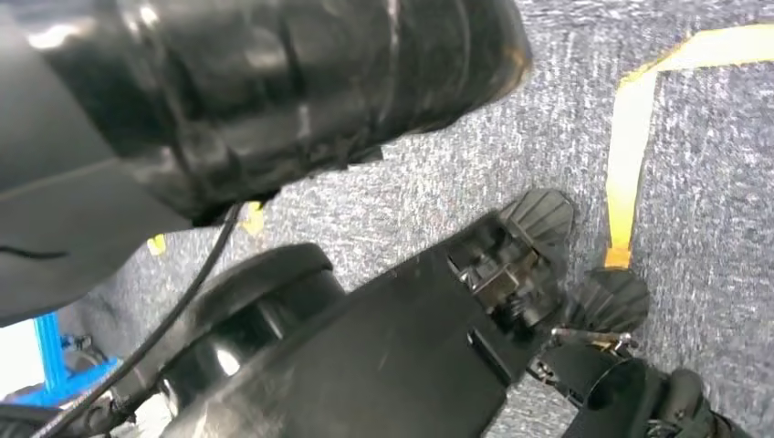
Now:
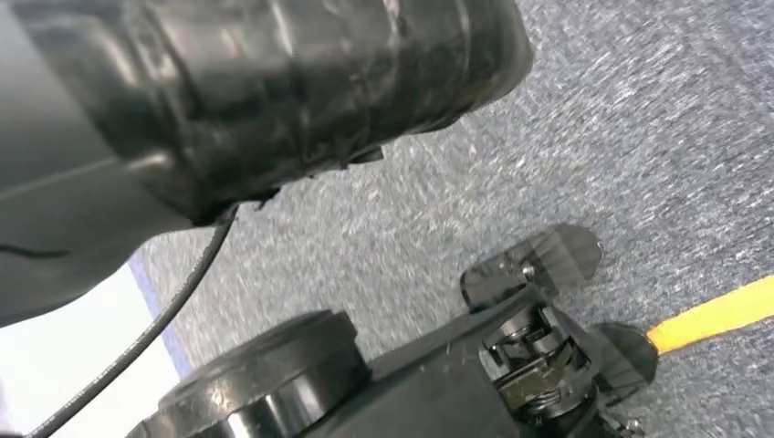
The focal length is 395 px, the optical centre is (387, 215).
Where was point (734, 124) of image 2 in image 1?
out of view
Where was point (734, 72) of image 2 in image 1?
out of view
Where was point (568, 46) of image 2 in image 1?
out of view
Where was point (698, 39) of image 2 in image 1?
out of view
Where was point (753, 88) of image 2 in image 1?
out of view
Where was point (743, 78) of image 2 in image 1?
out of view
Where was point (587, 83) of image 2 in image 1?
out of view
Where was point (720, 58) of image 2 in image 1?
out of view
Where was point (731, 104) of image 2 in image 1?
out of view
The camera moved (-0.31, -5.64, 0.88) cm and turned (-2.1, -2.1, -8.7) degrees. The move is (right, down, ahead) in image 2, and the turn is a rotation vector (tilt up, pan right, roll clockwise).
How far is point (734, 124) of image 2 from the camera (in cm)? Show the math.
In image 1: out of view, so can't triangulate
Estimated depth ≈ 15.5 cm
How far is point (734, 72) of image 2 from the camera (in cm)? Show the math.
In image 1: out of view, so can't triangulate
Estimated depth ≈ 15.5 cm
